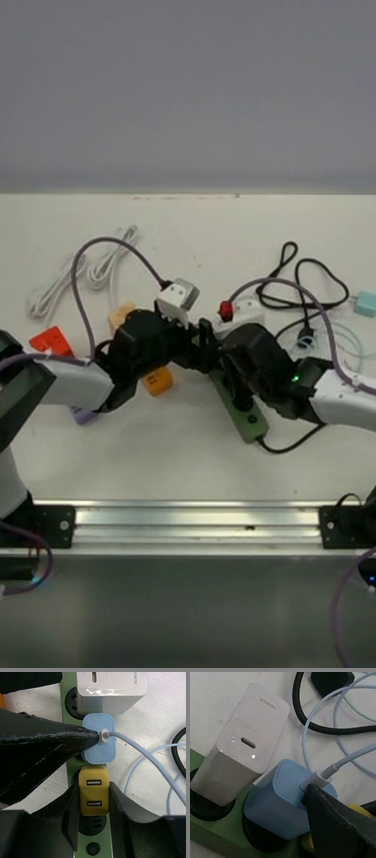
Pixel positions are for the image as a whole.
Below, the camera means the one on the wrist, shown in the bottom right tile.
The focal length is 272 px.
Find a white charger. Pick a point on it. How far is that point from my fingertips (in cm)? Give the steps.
Where the fingertips would meet: pixel (240, 791), depth ~ 14.8 cm
White charger: pixel (240, 748), depth ~ 13.5 cm
Forward = object depth - fingertip depth = 13.5 - 14.8 = -1.3 cm
Right of the fingertips ~ 0.1 cm
Down from the fingertips ~ -2.4 cm
Distance = sqrt(forward**2 + right**2 + down**2) = sqrt((-1.3)**2 + 0.1**2 + (-2.4)**2) = 2.7 cm
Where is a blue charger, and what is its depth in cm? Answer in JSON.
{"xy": [281, 800], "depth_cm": 14.6}
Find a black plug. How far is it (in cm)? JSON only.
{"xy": [332, 675], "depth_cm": 27.4}
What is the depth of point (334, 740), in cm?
27.5
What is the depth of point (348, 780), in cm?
26.3
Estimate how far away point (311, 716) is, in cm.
25.9
